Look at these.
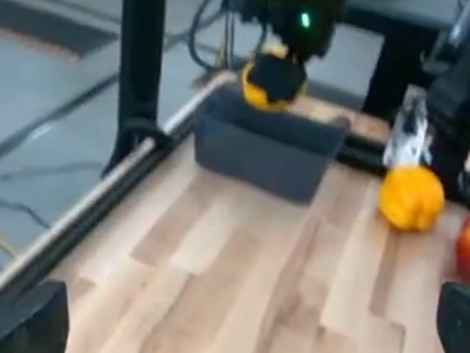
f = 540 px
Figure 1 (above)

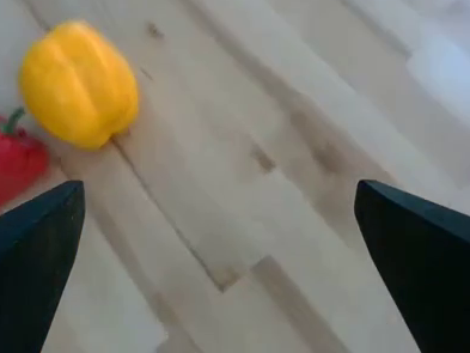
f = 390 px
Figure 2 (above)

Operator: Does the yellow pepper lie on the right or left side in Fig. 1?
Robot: right
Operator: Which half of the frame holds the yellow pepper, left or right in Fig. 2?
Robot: left
